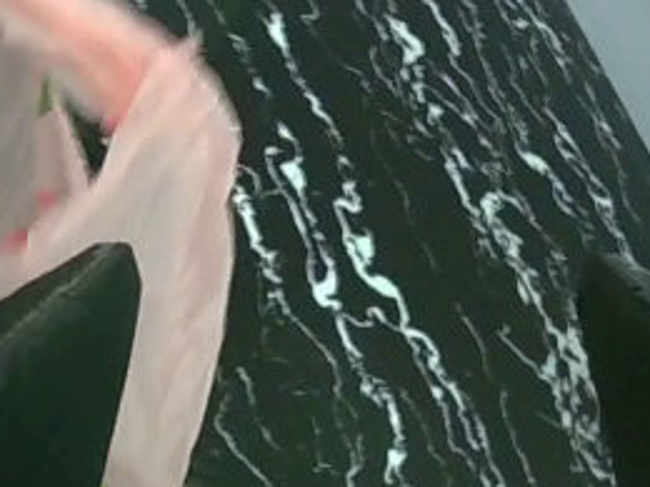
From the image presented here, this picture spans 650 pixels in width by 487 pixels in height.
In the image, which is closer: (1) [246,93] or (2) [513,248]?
(1) [246,93]

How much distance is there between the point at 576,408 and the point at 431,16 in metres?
0.317

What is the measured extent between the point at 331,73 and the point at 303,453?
26.3 cm

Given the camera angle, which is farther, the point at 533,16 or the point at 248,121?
the point at 533,16

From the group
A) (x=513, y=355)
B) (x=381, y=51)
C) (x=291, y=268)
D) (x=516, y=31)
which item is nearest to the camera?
(x=291, y=268)

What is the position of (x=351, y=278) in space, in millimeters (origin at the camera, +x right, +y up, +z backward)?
(16, -20, -587)

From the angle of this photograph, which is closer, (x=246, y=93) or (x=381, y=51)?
(x=246, y=93)

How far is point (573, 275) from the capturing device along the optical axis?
2.367 ft

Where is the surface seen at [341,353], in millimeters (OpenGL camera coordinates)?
(10, -61, -557)

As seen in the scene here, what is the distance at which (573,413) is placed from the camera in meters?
0.655

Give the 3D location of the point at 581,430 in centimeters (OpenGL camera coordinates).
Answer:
(17.0, -12.3, -65.3)

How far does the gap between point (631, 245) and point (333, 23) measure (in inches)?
12.16

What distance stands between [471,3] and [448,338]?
32.4cm

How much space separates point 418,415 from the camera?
22.58 inches

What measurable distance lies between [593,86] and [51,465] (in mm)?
820

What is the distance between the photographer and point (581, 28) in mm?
900

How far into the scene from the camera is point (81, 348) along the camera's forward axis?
11.7 cm

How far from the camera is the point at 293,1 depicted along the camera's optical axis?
2.178 feet

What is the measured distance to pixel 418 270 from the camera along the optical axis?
2.049 feet

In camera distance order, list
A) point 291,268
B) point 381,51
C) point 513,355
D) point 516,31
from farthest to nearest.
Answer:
point 516,31
point 381,51
point 513,355
point 291,268

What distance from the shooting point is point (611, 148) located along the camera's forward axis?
2.742 feet

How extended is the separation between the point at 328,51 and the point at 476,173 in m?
0.141

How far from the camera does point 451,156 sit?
694 mm
